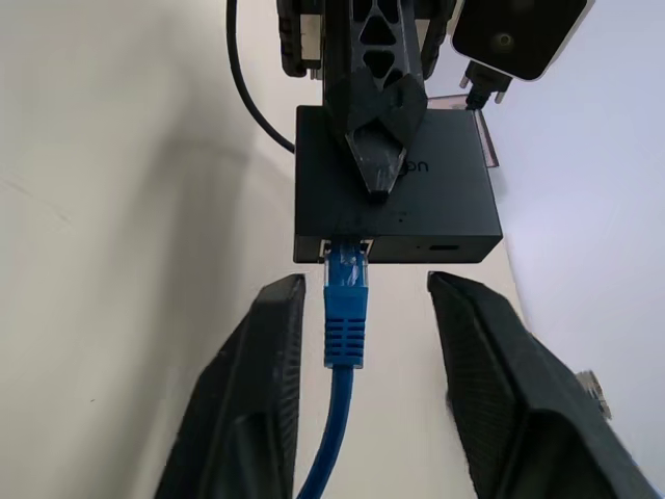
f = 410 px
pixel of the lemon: Not visible
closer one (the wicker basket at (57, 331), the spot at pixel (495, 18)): Not in the image
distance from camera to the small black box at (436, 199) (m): 0.112
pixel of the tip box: No tip box in this image
